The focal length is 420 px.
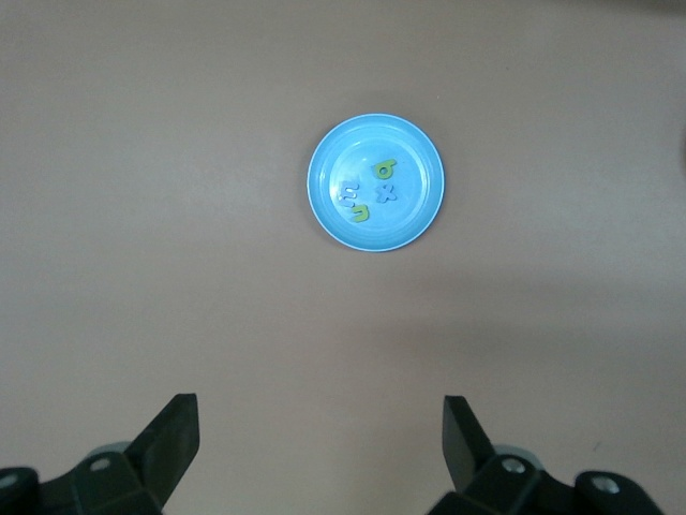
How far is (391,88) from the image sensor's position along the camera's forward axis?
0.62m

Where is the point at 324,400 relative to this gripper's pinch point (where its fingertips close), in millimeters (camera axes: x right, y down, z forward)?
(-25, 158, 496)

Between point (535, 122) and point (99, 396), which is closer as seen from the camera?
point (535, 122)

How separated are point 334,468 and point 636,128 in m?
0.70

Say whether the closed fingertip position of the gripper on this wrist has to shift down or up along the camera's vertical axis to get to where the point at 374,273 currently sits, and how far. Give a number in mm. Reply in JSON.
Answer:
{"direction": "up", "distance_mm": 45}

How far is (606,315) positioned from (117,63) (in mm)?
842

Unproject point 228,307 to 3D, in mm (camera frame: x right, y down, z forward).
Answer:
(-184, 71, 652)

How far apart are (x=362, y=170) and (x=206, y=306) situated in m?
0.32

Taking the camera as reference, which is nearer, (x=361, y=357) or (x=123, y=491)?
(x=123, y=491)

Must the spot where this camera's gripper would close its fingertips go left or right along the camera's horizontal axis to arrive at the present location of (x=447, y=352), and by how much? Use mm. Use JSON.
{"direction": "right", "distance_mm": 168}

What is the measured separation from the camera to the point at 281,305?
2.130ft

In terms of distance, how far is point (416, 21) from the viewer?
60.8 cm

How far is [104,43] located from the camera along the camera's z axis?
62.2 cm

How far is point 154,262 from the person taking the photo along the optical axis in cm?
64.9

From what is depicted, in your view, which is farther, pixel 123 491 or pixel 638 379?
pixel 638 379

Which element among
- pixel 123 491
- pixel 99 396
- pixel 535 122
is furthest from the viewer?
pixel 99 396

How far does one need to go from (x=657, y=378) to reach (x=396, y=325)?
0.42 metres

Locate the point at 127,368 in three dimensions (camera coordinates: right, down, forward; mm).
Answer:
(-353, 171, 665)

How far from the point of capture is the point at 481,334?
644mm

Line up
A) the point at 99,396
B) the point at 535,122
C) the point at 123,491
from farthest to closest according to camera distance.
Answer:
the point at 99,396
the point at 535,122
the point at 123,491

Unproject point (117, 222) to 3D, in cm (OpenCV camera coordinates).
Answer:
(-35.8, -6.2, 64.5)

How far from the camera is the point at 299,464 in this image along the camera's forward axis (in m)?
0.67

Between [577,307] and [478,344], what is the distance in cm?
16.2

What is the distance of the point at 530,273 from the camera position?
635 mm

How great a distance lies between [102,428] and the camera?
2.213 ft

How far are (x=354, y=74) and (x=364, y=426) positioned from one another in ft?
1.78

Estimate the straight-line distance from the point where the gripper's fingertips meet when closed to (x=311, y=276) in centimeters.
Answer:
48.4
